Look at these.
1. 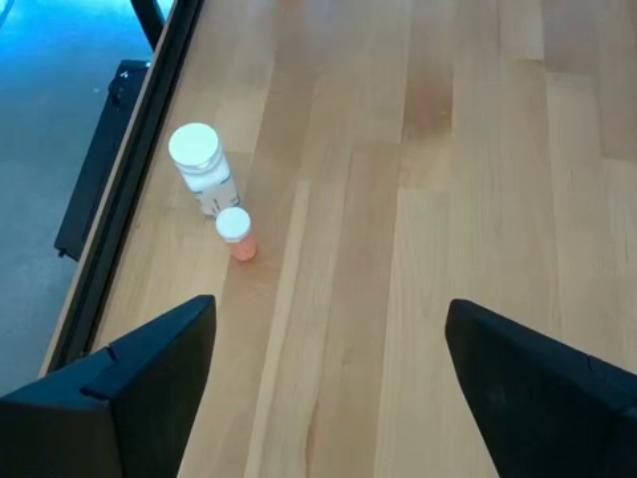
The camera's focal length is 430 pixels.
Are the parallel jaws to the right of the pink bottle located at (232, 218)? yes
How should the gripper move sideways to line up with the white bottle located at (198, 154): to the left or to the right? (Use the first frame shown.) left
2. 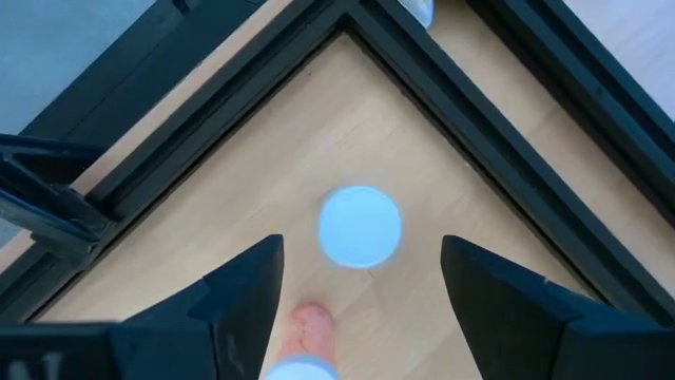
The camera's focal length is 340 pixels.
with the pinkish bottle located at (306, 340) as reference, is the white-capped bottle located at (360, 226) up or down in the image up
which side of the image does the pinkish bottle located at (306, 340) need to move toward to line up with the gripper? right
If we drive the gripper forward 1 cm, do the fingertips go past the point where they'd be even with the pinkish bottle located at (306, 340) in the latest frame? no
